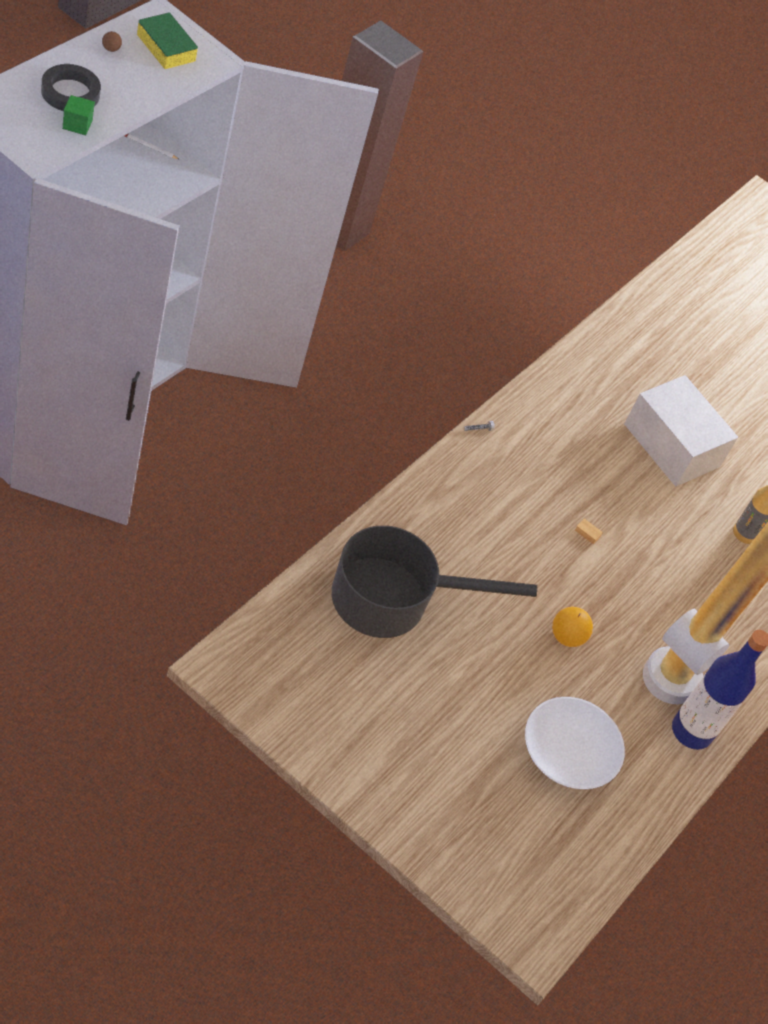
Along the camera's viewing axis, the bottle at x=719, y=694 is 2.8 m out.
The camera depth at the box at x=680, y=430 is 3.2 m.
The block at x=588, y=531 has a depth from the camera of 3.1 m.
The bottle at x=719, y=694 lies at a distance from the surface at x=570, y=661 of about 0.3 m.
